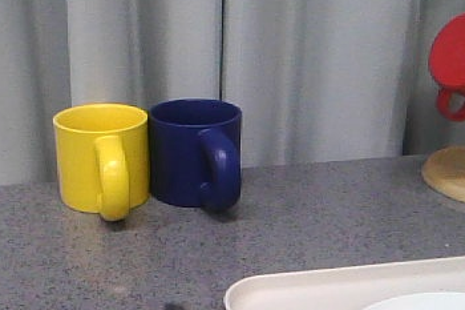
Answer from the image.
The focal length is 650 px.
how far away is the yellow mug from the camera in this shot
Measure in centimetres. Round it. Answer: Roughly 57cm from the viewpoint.
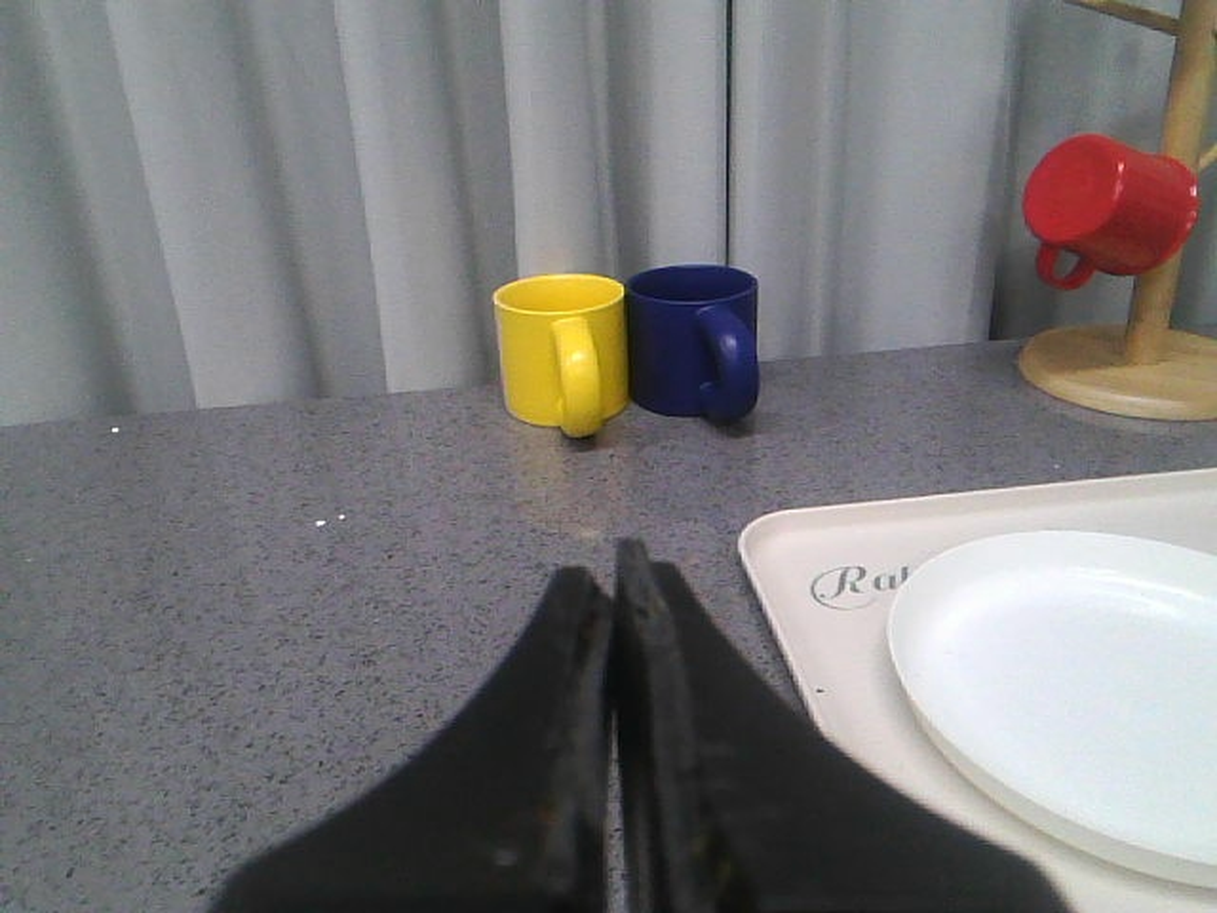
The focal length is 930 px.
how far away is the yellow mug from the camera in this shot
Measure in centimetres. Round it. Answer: Roughly 58cm from the viewpoint.
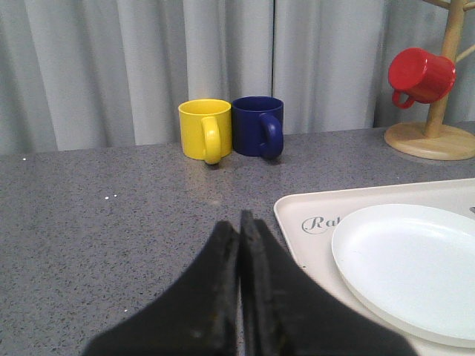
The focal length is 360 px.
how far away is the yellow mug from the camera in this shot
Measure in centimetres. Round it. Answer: Roughly 57cm from the viewpoint.
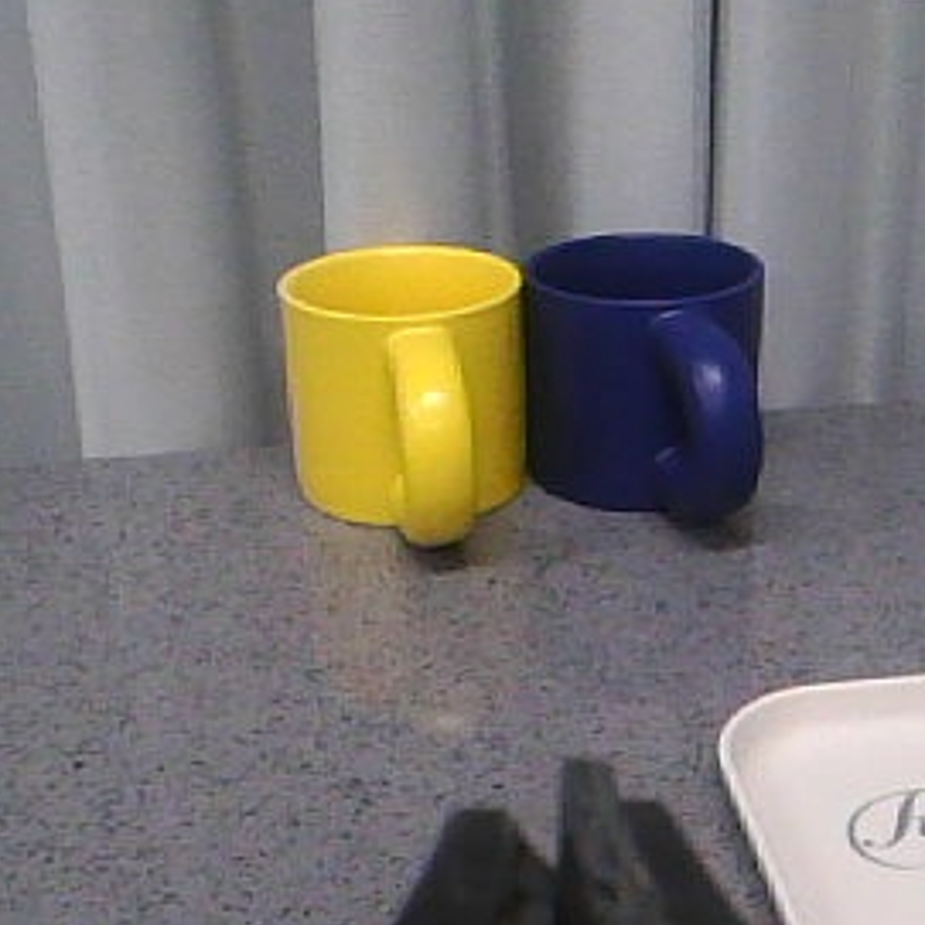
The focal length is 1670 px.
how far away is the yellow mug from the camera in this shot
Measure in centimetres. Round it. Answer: Roughly 57cm from the viewpoint.
